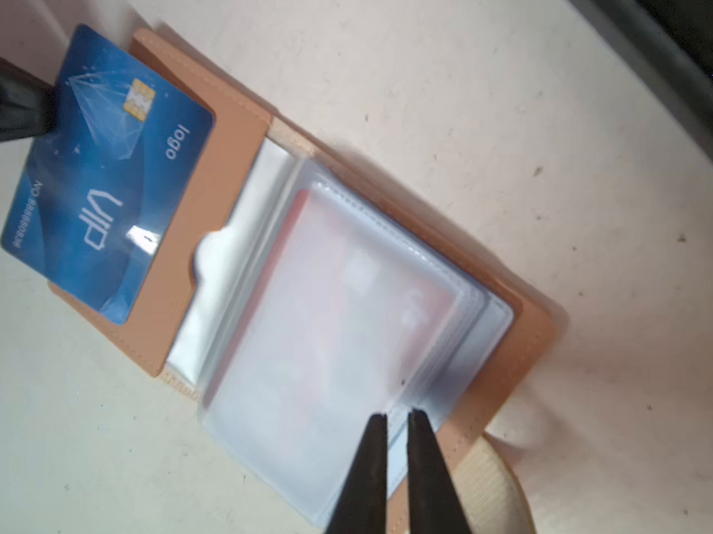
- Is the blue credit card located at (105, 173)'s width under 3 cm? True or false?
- false
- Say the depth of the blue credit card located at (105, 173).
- about 12.8 cm
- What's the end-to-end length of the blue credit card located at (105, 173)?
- about 8.5 cm
